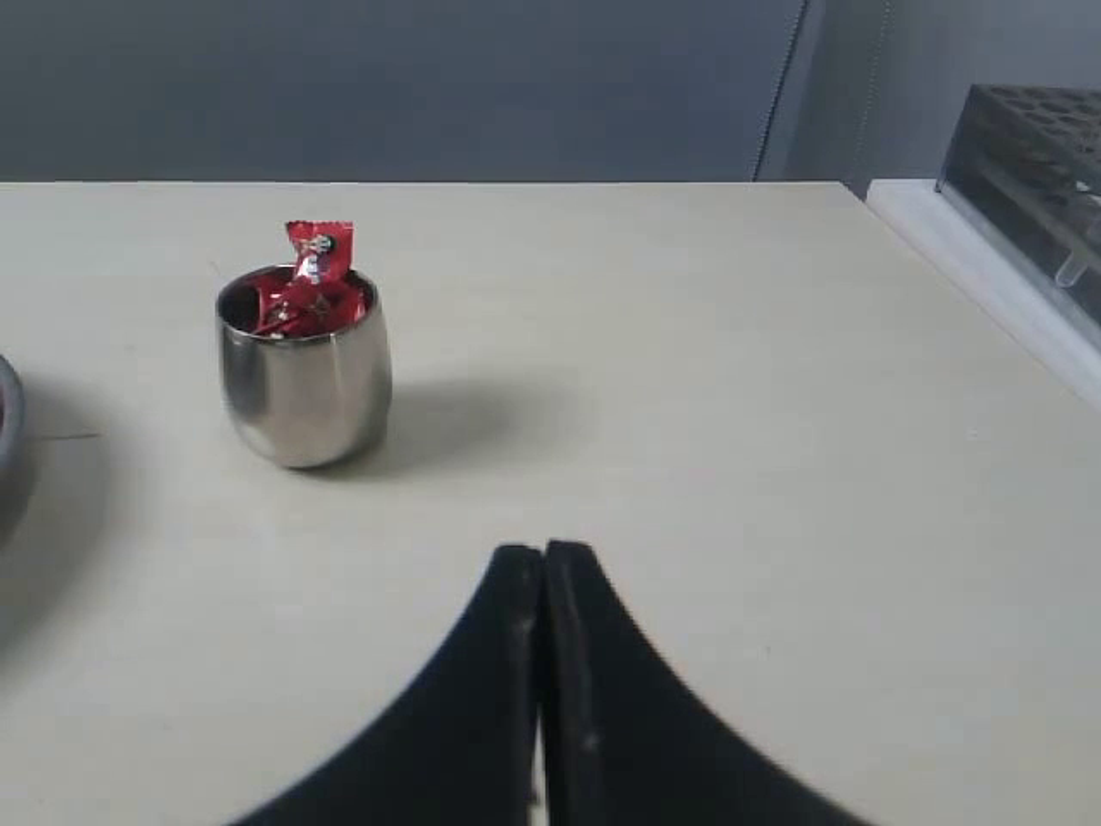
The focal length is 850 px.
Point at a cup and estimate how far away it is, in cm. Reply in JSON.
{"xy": [307, 388], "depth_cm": 35.0}
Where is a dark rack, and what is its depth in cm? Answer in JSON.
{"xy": [1033, 164], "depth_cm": 56.1}
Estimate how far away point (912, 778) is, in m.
0.287
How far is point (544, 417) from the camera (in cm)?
43.0
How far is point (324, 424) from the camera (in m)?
0.362
